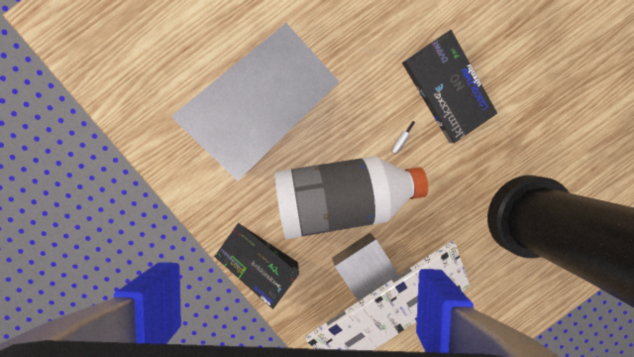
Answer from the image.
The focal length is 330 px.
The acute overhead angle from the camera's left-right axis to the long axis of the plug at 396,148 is 57°.
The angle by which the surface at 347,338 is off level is 27°.
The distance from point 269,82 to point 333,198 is 4.9 in.
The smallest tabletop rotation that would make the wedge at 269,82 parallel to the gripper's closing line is 45°.
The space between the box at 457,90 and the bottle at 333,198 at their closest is 2.0 in.
